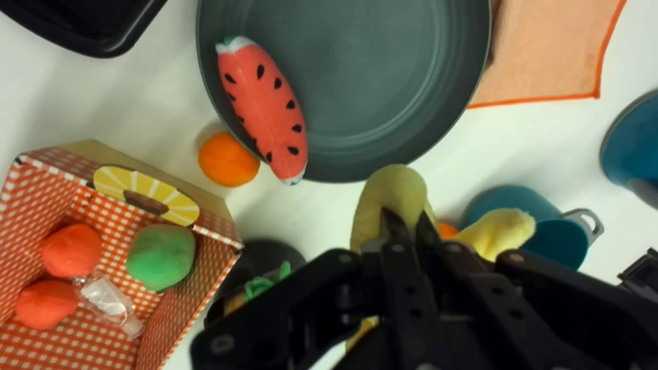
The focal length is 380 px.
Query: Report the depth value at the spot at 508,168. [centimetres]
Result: Roughly 44.0 cm
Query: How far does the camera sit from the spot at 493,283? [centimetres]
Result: Roughly 10.1 cm
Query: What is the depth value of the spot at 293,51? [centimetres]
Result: Roughly 34.0 cm
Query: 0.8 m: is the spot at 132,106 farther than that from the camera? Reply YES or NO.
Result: NO
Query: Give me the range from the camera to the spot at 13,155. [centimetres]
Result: Roughly 36.4 cm
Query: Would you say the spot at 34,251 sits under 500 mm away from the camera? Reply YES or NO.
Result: YES
